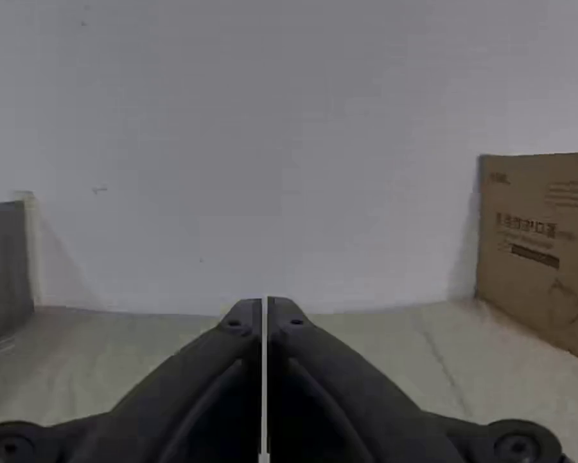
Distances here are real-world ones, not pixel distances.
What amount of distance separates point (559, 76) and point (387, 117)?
830 millimetres

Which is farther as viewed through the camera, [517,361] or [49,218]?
[49,218]

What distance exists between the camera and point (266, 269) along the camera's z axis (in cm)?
113.7

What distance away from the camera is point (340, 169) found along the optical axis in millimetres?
1111

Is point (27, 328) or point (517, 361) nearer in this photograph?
point (517, 361)

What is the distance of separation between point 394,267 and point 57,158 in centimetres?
115.4

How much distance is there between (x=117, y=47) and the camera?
96.8 cm

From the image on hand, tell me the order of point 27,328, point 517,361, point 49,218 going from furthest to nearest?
point 49,218, point 27,328, point 517,361

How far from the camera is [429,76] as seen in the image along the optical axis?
1.09 m

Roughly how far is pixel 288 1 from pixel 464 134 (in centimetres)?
74.7

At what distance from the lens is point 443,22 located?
1.06 metres

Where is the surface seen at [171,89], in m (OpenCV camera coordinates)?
(-0.359, -0.426, 1.013)

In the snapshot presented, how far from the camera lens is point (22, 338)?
0.82m

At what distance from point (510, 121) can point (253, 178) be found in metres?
0.95

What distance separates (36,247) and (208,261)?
59.8 centimetres

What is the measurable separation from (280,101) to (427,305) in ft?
2.73

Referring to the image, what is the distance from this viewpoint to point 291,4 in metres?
1.00

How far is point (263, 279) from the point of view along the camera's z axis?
1.14 m

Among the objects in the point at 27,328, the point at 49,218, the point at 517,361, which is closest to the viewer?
the point at 517,361

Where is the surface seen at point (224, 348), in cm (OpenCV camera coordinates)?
(-1.5, 3.0, 8.8)

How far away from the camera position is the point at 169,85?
39.77 inches

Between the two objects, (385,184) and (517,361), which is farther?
(385,184)

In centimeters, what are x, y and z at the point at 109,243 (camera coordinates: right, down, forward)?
(-56.3, 5.6, 107.1)
